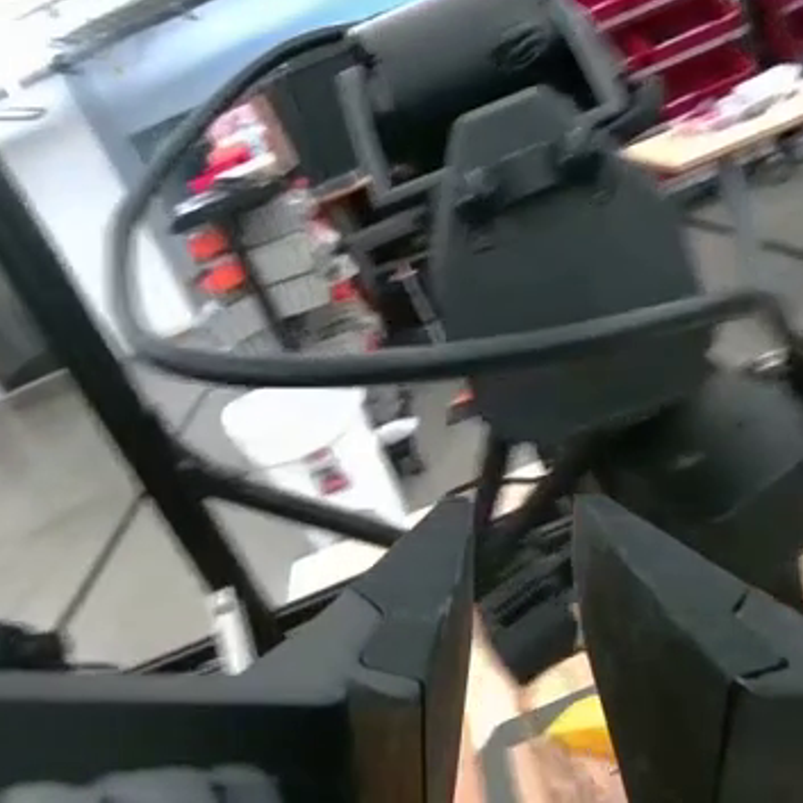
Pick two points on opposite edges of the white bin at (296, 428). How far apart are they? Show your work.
True span ≈ 56.4 cm
Edge pixels: (223, 407), (385, 459)
Span in the image = √((385 − 223)² + (459 − 407)²) = 170 px
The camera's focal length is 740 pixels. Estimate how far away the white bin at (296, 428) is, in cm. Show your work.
Distance = focal length × true span / span in the image = 740 × 56.4 / 170 = 245.5 cm
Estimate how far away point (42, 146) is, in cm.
484.8
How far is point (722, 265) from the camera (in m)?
3.488
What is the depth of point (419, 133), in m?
0.234
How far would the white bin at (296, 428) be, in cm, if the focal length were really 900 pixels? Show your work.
Distance = focal length × true span / span in the image = 900 × 56.4 / 170 = 298.6 cm
